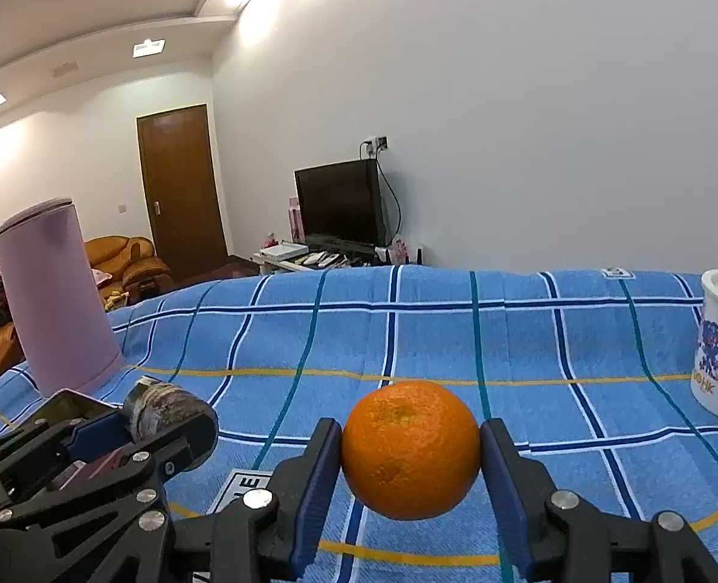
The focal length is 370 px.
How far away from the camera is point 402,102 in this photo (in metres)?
1.619

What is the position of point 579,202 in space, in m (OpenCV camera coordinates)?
(0.740, -0.326, 1.085)

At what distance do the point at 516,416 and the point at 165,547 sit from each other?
23.4 centimetres

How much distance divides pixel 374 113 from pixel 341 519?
1.935 metres

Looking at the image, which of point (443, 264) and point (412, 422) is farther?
point (443, 264)

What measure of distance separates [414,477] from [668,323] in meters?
0.317

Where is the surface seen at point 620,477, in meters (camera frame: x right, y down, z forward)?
(0.150, 0.106, 0.156)

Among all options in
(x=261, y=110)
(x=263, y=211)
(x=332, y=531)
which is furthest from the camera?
(x=263, y=211)

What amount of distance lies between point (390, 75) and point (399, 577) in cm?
192.2

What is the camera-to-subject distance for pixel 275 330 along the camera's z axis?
370 millimetres

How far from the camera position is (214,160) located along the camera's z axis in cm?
411.2

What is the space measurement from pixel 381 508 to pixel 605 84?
4.351ft

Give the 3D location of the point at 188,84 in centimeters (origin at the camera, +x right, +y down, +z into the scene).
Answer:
(-214.0, -255.7, 368.7)

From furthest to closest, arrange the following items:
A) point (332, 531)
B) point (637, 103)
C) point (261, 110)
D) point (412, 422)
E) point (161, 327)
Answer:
point (261, 110) > point (637, 103) > point (161, 327) > point (332, 531) > point (412, 422)

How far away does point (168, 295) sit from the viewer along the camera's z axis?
46.0 cm

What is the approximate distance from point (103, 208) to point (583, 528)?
4.630m

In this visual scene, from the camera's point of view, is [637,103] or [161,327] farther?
[637,103]

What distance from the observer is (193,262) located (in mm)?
4214

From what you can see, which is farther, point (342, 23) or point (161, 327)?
point (342, 23)

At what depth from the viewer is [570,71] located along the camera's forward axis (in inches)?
37.48

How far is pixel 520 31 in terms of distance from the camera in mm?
1037

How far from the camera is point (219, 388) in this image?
0.327m

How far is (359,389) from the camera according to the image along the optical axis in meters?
0.292
